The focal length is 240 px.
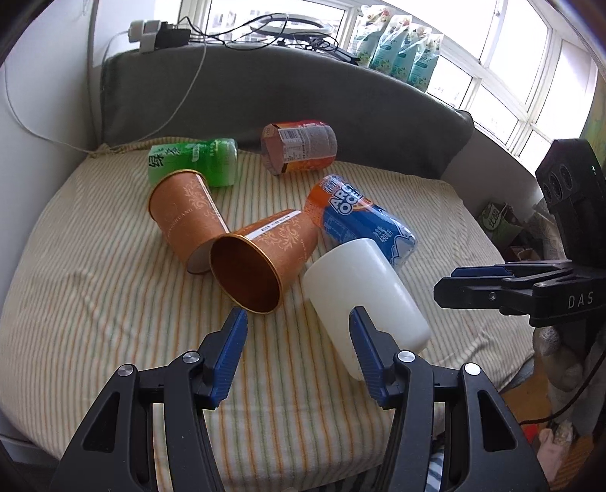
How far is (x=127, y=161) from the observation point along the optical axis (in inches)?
11.88

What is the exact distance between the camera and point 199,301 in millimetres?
188

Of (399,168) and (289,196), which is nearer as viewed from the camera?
(289,196)

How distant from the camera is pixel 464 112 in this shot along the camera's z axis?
1.376 feet

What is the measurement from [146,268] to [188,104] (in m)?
0.314

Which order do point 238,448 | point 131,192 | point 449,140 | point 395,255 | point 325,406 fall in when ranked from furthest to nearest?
point 449,140 > point 131,192 > point 395,255 > point 325,406 > point 238,448

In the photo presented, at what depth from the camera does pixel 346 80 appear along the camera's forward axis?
1.152 feet

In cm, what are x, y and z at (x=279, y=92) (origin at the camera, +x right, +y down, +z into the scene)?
(-4.1, -27.4, 35.3)

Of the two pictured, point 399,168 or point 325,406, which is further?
point 399,168

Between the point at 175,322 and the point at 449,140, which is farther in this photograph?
the point at 449,140

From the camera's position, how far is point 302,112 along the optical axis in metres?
0.388

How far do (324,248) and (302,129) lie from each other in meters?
0.177

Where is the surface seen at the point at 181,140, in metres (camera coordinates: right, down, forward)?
(-0.221, -0.196, 0.359)

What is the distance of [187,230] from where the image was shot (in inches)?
6.97

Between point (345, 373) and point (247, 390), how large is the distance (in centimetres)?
8.1

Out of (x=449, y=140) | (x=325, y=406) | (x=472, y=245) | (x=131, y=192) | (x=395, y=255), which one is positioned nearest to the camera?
(x=325, y=406)

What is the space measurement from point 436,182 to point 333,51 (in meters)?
0.378

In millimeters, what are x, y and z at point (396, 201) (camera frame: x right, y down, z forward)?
(163, -77, 381)

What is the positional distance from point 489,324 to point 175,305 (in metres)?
0.385

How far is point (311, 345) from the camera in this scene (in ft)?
0.607

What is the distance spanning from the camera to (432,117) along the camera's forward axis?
41.2cm

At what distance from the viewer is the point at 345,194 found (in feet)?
0.806

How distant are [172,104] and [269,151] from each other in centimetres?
21.9
